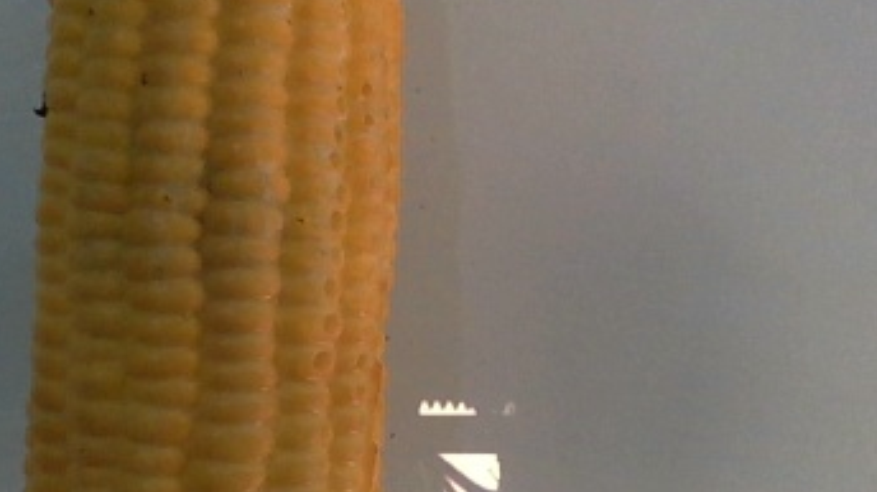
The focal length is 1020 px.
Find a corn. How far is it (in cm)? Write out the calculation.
Pixel: (212, 256)
Edges: (38, 249), (392, 267)
Span in the image = sqrt((392 - 38)**2 + (267 - 249)**2) = 354 px
Physical span ~ 4.3 cm
Depth = focal length * physical span / span in the image = 1020 * 4.3 / 354 = 12.4 cm
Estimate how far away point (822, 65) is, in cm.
16.5
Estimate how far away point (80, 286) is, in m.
0.118
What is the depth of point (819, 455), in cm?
17.2
